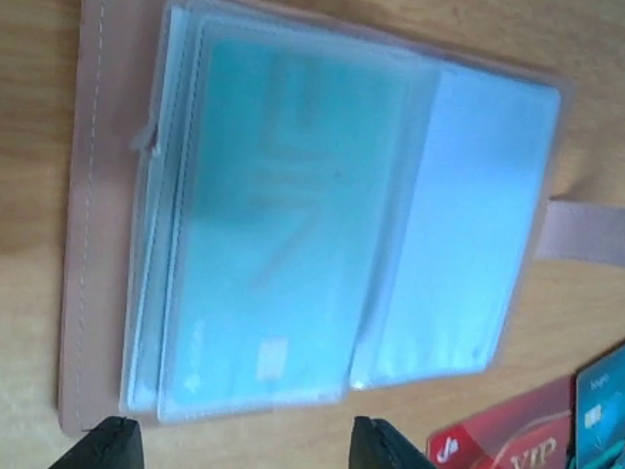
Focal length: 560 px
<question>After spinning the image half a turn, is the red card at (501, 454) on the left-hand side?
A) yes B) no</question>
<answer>A) yes</answer>
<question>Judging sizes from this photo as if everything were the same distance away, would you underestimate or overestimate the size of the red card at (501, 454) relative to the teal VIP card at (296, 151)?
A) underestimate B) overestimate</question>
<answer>A) underestimate</answer>
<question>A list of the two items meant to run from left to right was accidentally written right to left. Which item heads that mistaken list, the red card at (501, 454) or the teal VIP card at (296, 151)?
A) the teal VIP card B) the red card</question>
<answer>B) the red card</answer>
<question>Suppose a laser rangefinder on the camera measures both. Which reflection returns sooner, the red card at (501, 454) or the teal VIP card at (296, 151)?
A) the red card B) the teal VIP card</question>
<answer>B) the teal VIP card</answer>
